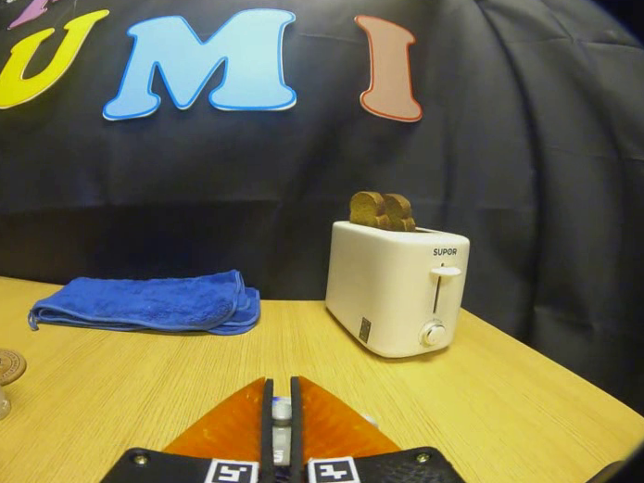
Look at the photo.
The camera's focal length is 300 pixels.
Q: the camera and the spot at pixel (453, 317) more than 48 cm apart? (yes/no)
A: no
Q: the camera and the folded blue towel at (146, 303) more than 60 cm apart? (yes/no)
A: no
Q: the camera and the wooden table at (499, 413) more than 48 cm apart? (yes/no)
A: no
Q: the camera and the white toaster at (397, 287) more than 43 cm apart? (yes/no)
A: no
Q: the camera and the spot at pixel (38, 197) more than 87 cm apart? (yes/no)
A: no
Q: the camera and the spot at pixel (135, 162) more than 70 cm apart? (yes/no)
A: no
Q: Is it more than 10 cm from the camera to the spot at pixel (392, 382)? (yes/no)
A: yes
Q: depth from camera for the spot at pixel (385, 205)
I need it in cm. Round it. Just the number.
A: 39
